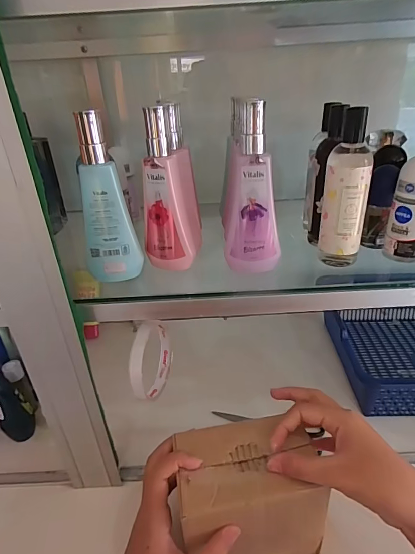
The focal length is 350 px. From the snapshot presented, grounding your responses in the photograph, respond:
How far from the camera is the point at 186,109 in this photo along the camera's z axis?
1.879 feet

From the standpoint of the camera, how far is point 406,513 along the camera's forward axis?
264mm

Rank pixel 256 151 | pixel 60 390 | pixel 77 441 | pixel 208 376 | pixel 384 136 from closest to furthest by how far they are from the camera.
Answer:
1. pixel 256 151
2. pixel 60 390
3. pixel 77 441
4. pixel 384 136
5. pixel 208 376

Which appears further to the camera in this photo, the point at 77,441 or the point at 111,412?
the point at 111,412

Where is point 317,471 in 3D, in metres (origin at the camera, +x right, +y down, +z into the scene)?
(0.093, 0.163, 0.295)

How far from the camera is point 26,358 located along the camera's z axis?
33.0cm

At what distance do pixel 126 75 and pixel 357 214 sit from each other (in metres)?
0.40

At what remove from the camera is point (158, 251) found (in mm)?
377

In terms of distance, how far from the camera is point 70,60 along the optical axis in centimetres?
47.6

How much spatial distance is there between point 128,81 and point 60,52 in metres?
0.10

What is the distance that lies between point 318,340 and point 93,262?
0.45 meters

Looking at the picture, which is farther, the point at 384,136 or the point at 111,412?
the point at 111,412

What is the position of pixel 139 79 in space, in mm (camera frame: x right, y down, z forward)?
(-103, -299, 531)

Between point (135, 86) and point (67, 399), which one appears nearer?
point (67, 399)

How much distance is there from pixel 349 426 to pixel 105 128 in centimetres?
51.3

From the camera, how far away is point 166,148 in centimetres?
33.1

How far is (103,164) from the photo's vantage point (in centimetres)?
31.7

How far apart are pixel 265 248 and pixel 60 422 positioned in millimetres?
283

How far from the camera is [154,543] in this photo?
0.30 meters

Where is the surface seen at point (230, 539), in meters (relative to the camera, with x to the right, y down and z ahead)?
(0.020, 0.220, 0.296)

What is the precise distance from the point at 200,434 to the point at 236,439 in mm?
38

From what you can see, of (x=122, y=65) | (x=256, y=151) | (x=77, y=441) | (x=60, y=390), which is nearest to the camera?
(x=256, y=151)

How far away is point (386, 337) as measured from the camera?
63.9cm
